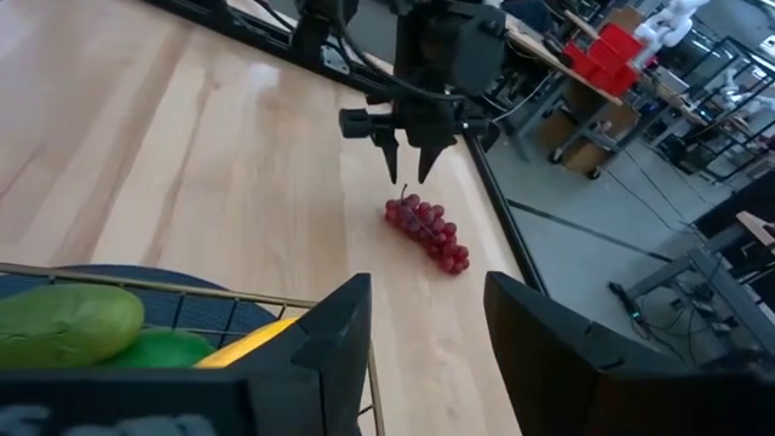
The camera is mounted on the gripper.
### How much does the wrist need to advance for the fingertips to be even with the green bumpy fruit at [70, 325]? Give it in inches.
About 1.5 inches along the axis.

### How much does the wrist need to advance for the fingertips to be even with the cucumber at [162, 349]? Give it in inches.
About 2.4 inches along the axis.

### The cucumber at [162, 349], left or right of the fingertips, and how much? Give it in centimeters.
12.2 centimeters to the left.

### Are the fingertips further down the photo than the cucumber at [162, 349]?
No.

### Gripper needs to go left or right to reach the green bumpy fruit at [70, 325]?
Going by the photo, left.

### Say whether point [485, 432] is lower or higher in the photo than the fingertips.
In the photo, point [485, 432] appears lower than the fingertips.

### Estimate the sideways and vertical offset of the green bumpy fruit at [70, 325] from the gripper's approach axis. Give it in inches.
The gripper should go 5.6 inches to the left and 1.6 inches down.

